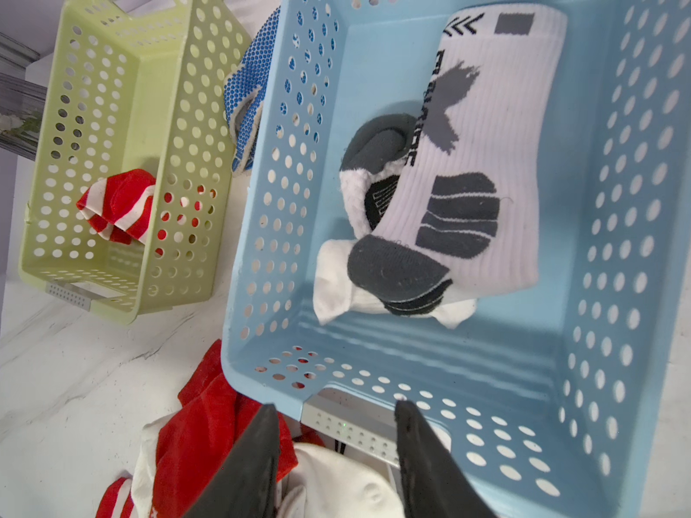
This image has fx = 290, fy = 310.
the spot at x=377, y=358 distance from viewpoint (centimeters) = 23.3
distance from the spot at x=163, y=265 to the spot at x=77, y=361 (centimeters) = 28.6
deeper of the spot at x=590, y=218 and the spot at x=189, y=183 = spot at x=189, y=183
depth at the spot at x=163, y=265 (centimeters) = 24.2
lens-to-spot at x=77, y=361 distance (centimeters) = 38.7
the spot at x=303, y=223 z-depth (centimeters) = 24.4
